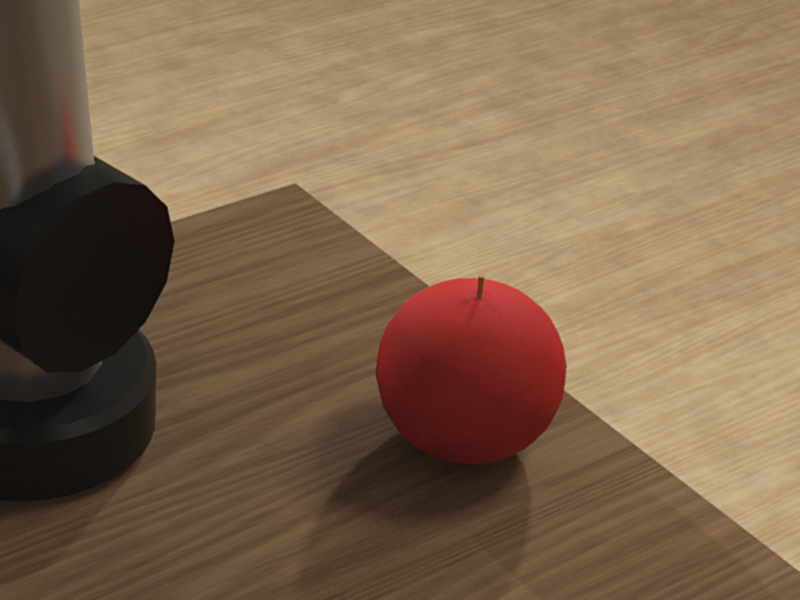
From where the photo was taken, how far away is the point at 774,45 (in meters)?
3.111

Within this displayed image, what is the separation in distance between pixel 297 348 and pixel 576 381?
1.448 meters

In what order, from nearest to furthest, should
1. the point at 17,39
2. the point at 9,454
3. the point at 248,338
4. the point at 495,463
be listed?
1. the point at 17,39
2. the point at 9,454
3. the point at 495,463
4. the point at 248,338

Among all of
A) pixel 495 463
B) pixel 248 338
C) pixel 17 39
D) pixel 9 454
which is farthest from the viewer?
pixel 248 338

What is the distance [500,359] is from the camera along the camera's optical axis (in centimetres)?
85.7

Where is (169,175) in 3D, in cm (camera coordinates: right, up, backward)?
(-28.0, 15.1, -269.0)

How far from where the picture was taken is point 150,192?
82.8 centimetres

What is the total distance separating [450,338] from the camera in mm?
859

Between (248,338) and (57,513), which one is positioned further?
(248,338)

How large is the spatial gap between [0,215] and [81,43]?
0.070 meters

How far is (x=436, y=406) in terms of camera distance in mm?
860

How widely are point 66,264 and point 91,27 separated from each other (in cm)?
224.4

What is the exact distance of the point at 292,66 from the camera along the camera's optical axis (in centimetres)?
295.2

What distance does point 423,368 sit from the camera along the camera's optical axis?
0.861 m

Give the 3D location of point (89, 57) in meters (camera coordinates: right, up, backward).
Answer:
(-0.412, 0.322, -2.931)

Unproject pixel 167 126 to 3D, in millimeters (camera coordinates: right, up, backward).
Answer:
(-294, 219, -2791)

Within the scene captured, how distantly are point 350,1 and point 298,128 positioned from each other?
1.260ft

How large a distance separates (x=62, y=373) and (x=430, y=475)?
0.504 ft

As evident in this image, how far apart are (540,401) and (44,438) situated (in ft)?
0.632

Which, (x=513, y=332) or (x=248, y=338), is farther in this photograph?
(x=248, y=338)

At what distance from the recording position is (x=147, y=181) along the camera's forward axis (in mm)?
2674

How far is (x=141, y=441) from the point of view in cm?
87.9
